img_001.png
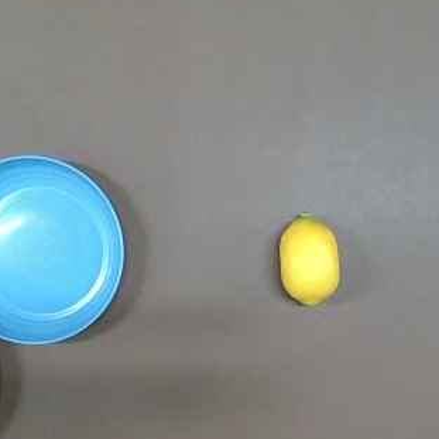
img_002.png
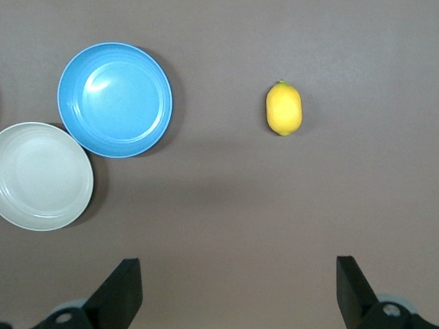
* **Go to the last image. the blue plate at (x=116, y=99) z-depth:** 57.8 cm
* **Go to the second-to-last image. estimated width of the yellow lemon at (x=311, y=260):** 5.9 cm
